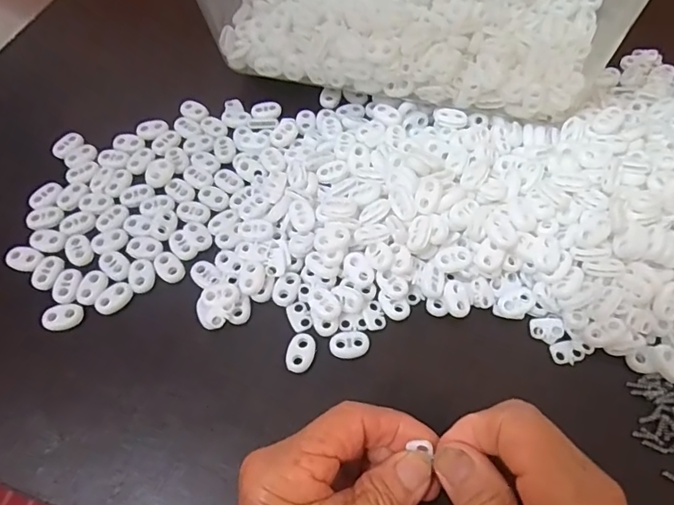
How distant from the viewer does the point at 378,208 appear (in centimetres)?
30.5

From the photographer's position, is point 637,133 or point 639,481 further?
point 637,133

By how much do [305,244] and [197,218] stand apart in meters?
0.079

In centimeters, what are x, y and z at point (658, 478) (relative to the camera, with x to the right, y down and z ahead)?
(16.5, 11.6, 25.0)

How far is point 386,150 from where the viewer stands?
1.058ft

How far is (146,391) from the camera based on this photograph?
0.279 m

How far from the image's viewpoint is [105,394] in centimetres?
27.5

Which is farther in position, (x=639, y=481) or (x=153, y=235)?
(x=153, y=235)

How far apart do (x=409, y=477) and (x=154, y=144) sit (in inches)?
10.97

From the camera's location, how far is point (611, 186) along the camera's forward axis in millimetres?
291

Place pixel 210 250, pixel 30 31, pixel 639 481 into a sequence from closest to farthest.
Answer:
pixel 639 481, pixel 210 250, pixel 30 31

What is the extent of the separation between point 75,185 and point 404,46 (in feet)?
0.793

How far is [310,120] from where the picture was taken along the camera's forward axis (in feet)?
1.205

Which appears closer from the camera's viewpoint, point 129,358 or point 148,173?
point 129,358

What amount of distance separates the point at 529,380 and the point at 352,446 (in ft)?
0.405

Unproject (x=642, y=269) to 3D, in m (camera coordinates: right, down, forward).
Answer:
(0.174, 0.010, 0.278)

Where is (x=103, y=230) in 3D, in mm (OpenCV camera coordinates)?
(-151, -14, 323)

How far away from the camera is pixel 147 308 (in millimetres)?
301

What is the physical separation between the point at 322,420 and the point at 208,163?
21.2 centimetres

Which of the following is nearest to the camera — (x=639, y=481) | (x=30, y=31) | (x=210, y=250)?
(x=639, y=481)

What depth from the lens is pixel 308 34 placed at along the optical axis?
0.352 m

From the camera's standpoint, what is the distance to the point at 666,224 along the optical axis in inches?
11.54

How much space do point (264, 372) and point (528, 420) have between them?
14.4 centimetres
